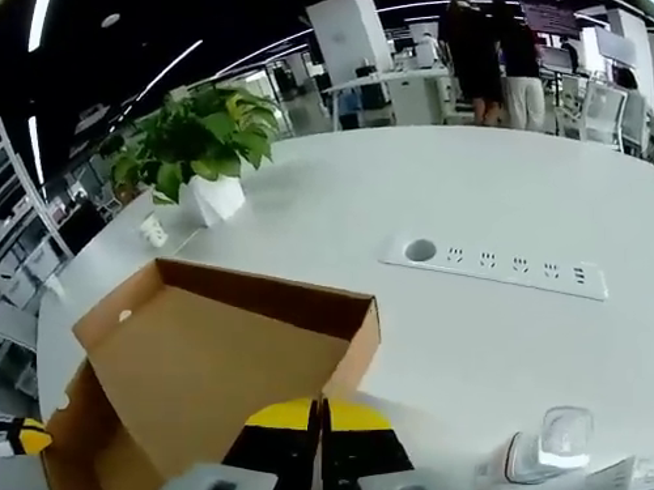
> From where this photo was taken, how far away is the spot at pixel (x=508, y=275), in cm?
Maybe 26.7cm.
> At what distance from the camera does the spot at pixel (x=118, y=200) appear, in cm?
Roughly 404.4cm.
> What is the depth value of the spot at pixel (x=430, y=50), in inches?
It's 151.5in away.
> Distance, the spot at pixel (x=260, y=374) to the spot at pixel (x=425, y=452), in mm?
The distance is about 141mm.
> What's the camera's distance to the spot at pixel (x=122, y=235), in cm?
Its depth is about 86.3cm.
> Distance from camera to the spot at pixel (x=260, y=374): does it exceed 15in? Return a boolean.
False
